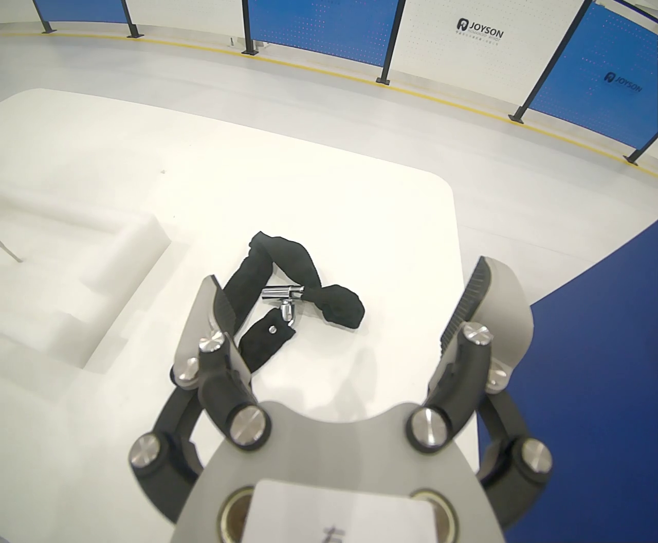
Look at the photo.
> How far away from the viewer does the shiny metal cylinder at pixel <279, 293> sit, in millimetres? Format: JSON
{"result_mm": 263}
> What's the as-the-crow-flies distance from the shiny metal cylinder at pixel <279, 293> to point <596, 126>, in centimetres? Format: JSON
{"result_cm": 369.4}
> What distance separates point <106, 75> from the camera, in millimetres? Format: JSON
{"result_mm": 1918}
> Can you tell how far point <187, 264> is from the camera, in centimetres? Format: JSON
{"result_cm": 28.7}
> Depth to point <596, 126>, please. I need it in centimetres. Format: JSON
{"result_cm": 229.2}
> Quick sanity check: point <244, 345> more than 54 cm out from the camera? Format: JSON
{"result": false}
